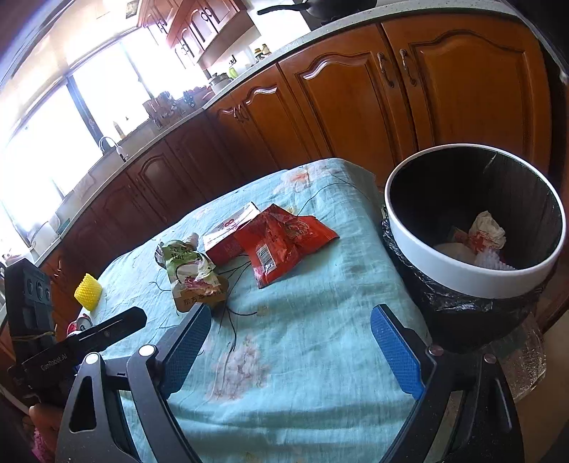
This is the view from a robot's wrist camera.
Out of the point at column 250, row 231 and the point at column 386, row 243, closest to the camera is the point at column 386, row 243.
Along the camera's viewing axis, the point at column 455, row 202 is 23.1 cm out.
The point at column 331, row 243 has a depth from the camera of 20.1 cm.
The point at column 188, row 306 and the point at column 455, row 202 are 34.9 cm apart.
The point at column 284, row 222 is at a depth of 21.8 cm.
The distance between the lens and the point at column 188, row 306 is 19.7 cm.
The range from the camera to the point at column 269, row 130 is 100.6 cm.
